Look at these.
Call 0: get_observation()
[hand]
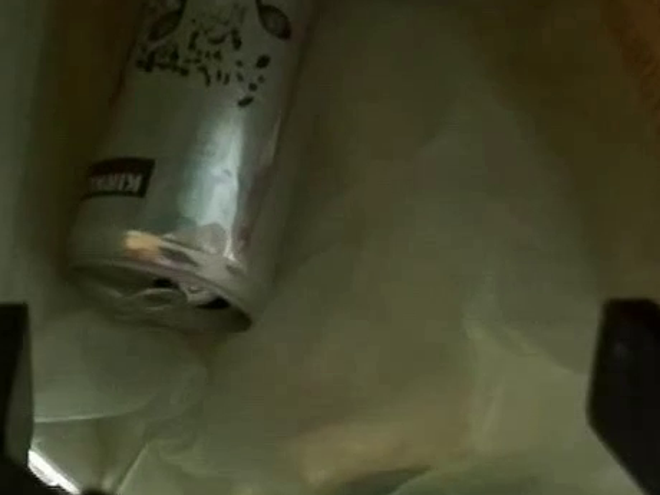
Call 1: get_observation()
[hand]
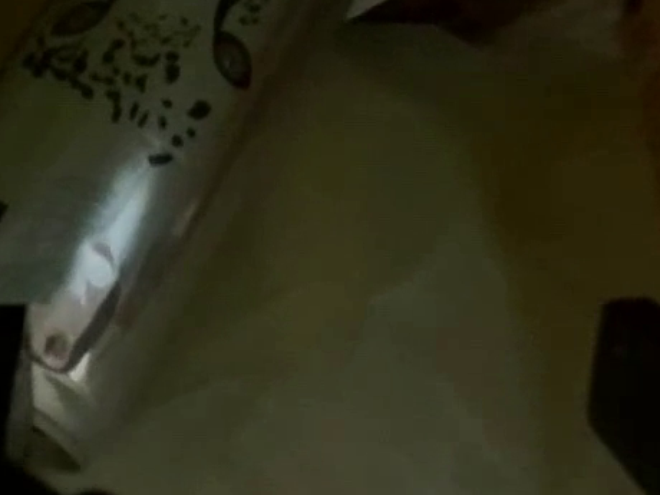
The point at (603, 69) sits 297 millimetres from the camera.
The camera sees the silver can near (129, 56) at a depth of 189 millimetres.
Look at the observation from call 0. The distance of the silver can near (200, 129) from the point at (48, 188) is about 44 millimetres.
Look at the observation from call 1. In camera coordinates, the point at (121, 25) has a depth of 191 millimetres.
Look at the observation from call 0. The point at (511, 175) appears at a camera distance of 307 millimetres.
